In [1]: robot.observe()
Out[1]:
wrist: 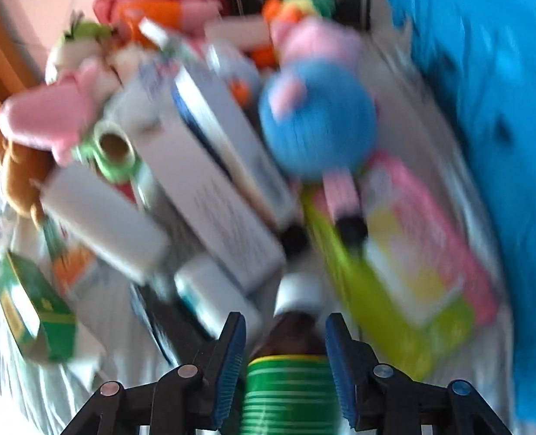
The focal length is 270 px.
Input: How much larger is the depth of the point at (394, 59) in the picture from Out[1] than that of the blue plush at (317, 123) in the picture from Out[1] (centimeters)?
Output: 18.0cm
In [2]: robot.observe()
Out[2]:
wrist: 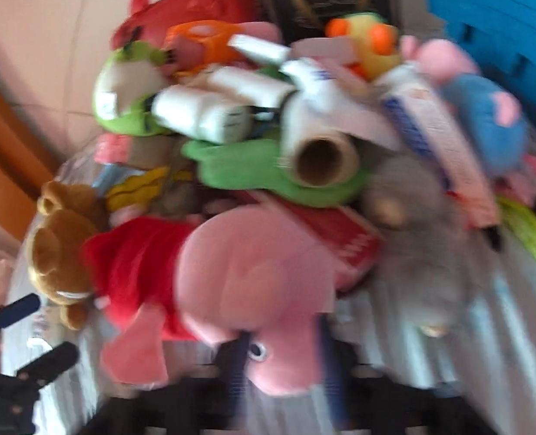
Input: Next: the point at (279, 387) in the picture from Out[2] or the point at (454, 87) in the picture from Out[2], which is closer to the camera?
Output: the point at (279, 387) in the picture from Out[2]
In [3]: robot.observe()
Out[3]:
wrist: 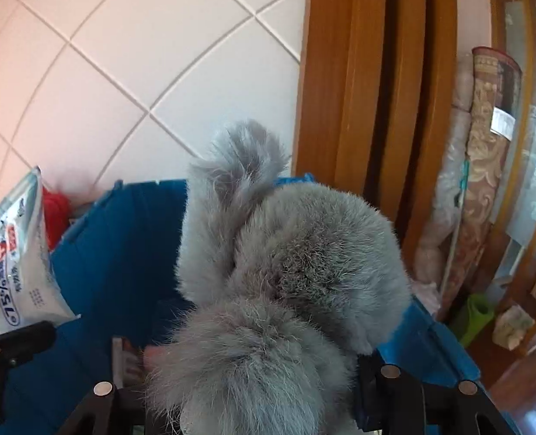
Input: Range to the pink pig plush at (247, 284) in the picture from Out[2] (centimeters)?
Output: 12.3cm
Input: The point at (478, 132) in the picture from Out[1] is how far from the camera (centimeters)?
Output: 14.1cm
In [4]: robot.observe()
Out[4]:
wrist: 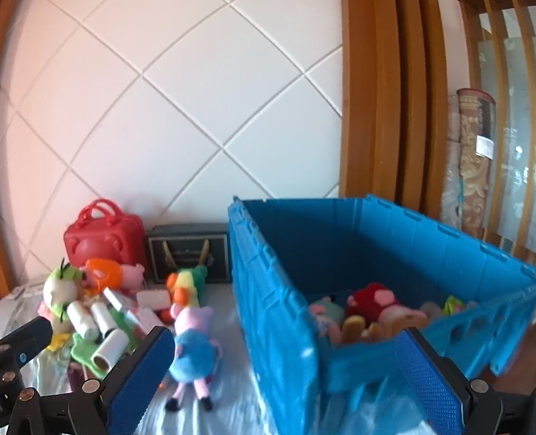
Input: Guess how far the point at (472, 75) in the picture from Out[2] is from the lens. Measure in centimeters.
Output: 16.9cm
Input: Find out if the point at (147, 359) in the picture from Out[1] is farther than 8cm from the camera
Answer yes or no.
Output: yes
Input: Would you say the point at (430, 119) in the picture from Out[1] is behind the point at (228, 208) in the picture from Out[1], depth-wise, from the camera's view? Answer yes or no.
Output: yes
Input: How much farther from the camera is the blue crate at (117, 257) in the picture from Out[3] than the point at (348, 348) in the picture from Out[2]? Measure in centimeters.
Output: 32.8cm
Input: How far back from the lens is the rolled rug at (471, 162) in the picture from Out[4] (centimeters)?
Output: 95.9cm
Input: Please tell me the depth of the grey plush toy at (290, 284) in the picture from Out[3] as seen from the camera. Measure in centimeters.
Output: 8.2cm
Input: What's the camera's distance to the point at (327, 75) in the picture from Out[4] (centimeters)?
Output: 91.6cm
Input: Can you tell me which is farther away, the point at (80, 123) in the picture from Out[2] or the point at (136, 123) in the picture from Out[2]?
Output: the point at (80, 123) in the picture from Out[2]
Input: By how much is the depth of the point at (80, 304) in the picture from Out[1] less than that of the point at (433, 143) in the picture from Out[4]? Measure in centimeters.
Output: 70.3cm
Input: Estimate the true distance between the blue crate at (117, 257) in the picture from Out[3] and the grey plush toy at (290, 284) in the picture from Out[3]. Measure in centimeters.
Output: 43.3cm
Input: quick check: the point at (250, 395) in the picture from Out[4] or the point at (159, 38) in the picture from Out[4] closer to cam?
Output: the point at (250, 395) in the picture from Out[4]
